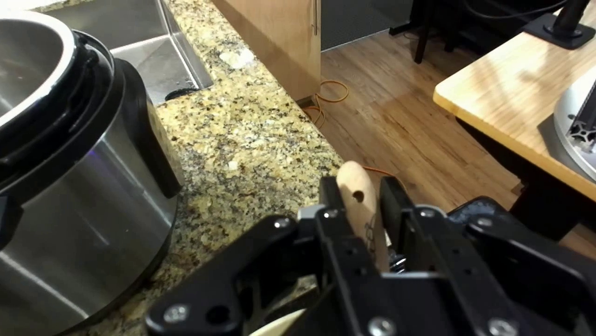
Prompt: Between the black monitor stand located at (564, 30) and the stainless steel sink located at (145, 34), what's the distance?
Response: 37.9 inches.

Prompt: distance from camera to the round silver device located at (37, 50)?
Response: 11.5 inches.

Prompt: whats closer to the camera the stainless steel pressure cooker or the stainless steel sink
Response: The stainless steel pressure cooker.

